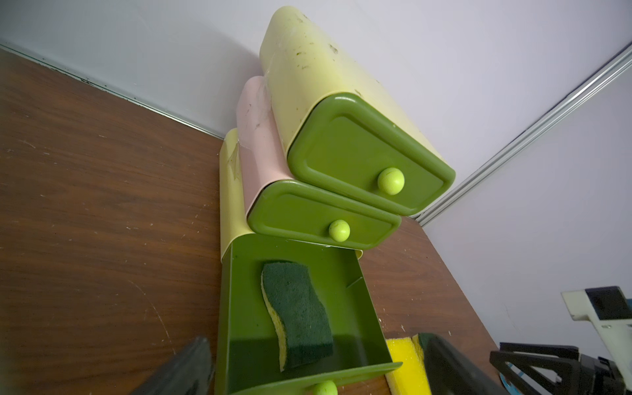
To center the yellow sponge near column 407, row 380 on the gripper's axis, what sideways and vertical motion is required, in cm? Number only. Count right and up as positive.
(12, -24)
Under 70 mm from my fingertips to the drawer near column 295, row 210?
no
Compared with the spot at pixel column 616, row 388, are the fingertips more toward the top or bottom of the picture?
top
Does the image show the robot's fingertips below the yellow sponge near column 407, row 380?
no
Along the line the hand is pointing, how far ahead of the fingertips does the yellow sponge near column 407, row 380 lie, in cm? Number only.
10
